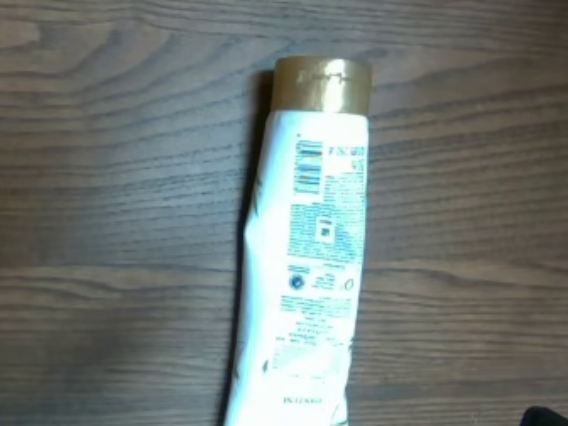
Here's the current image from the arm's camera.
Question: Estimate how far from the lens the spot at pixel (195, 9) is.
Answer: 28.5 cm

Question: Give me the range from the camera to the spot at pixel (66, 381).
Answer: 27.1 cm

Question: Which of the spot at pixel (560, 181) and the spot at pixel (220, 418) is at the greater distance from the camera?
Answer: the spot at pixel (560, 181)

